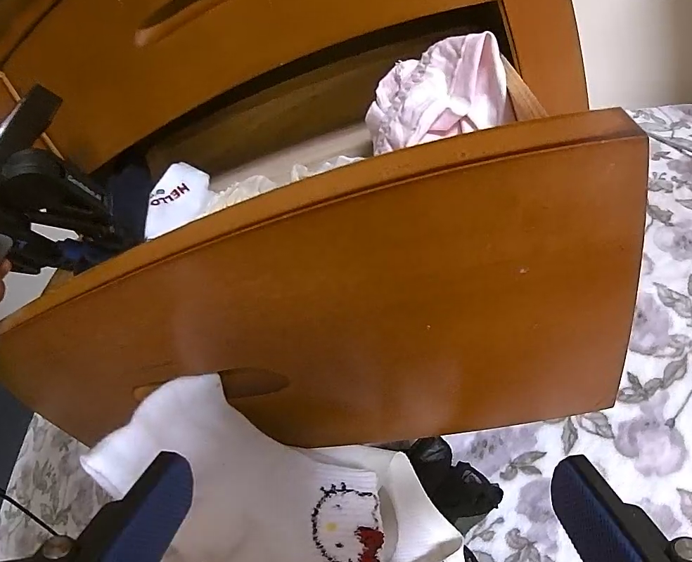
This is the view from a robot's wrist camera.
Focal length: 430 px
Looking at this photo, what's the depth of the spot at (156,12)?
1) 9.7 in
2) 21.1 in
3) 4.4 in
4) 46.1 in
1
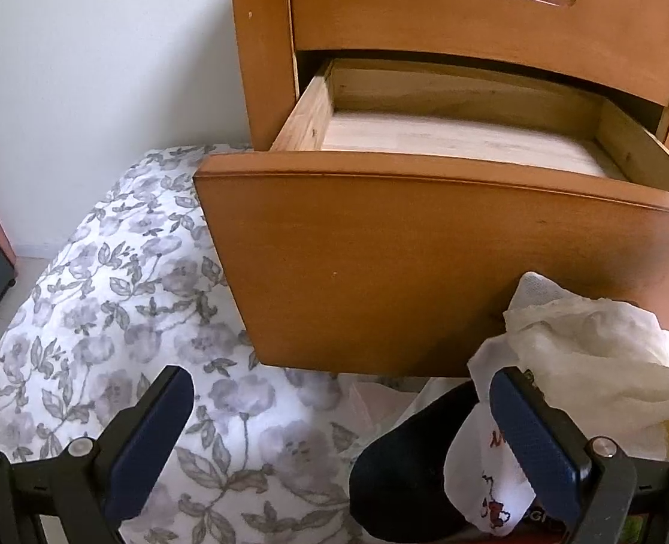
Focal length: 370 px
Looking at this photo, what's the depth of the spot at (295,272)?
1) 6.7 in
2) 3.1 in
1
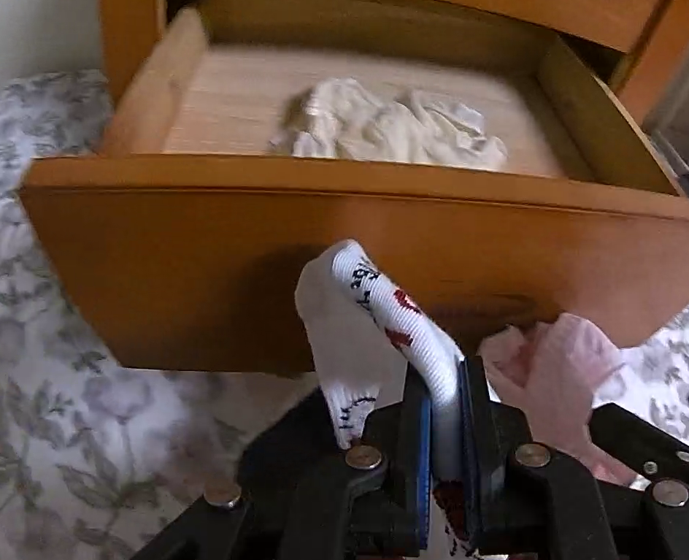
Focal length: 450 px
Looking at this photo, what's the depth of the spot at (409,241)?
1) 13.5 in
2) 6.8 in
2
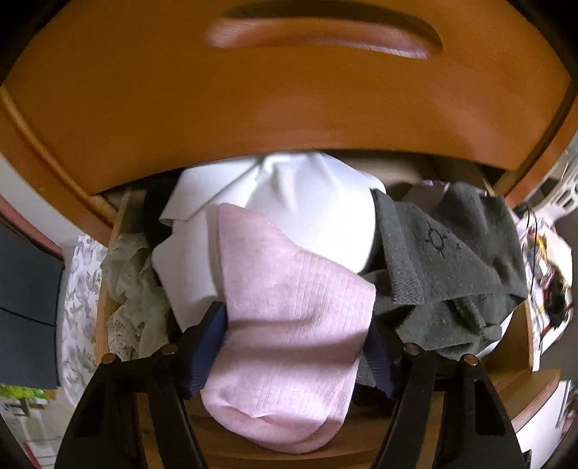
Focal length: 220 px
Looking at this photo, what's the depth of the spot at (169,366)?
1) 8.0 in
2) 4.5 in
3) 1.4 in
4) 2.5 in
4
